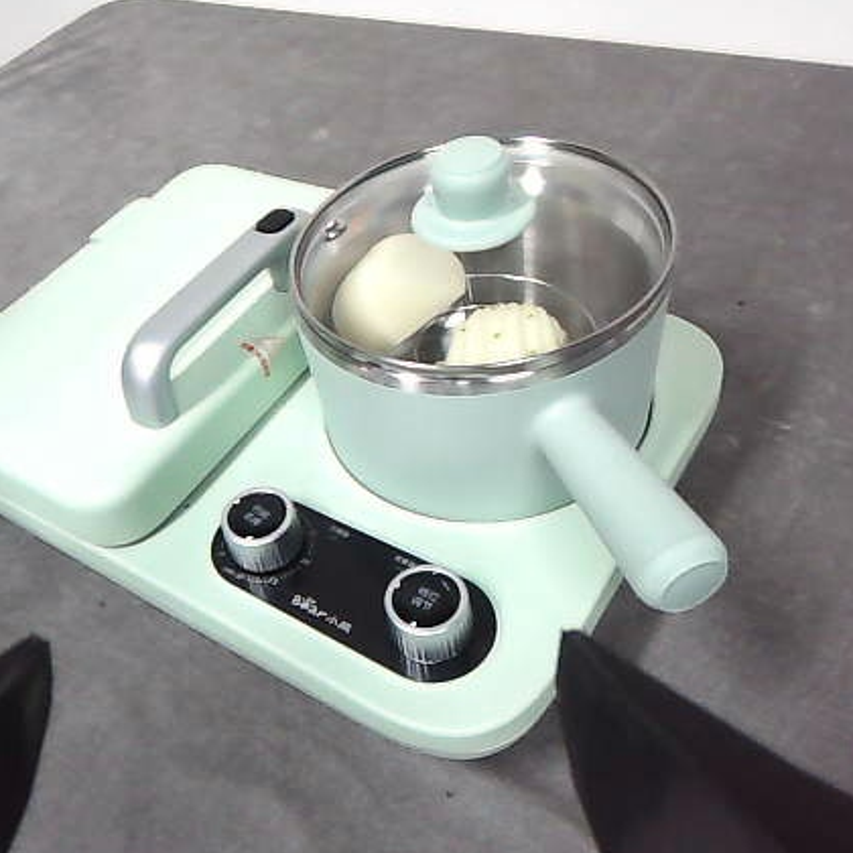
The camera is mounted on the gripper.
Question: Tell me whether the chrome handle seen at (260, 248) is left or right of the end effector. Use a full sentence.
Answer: Horizontally, the chrome handle seen at (260, 248) is offset from the gripper to the left.

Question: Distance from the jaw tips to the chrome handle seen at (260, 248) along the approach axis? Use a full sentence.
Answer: The forward offset of the chrome handle seen at (260, 248) from the gripper's fingertips along the tool axis is 34.4 centimetres.

